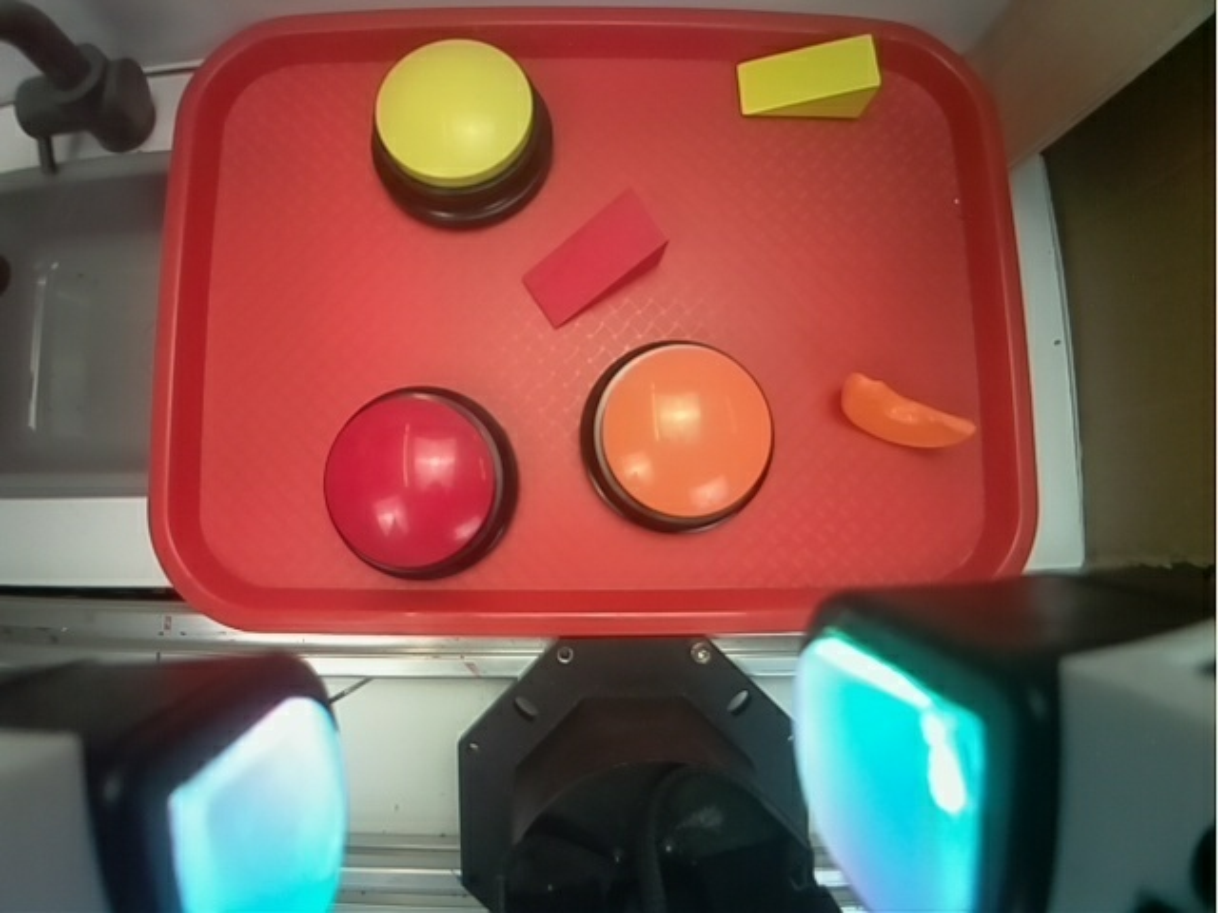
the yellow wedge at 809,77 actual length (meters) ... 0.067
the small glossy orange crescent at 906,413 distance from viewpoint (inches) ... 10.9
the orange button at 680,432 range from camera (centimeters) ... 26.2
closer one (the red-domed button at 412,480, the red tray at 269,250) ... red-domed button
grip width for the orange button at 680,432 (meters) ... 0.075
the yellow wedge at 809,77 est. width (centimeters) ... 3.4
